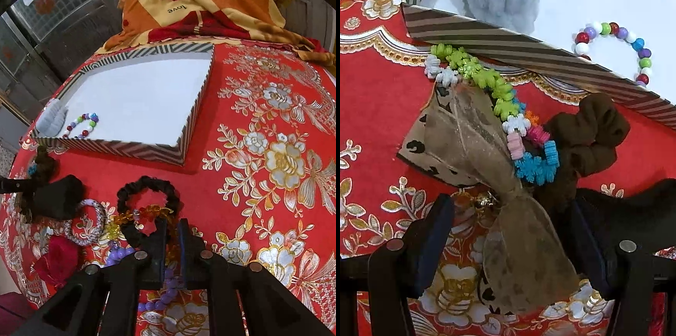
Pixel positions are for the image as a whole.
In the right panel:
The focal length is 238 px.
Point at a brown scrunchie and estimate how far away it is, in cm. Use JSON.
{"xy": [590, 134], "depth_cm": 11.2}
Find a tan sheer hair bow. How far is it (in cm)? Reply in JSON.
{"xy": [482, 161], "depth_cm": 10.5}
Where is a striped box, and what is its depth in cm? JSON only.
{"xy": [512, 45], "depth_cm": 11.4}
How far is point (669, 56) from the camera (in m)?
0.18
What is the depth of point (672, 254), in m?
0.16
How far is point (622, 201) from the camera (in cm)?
12.6
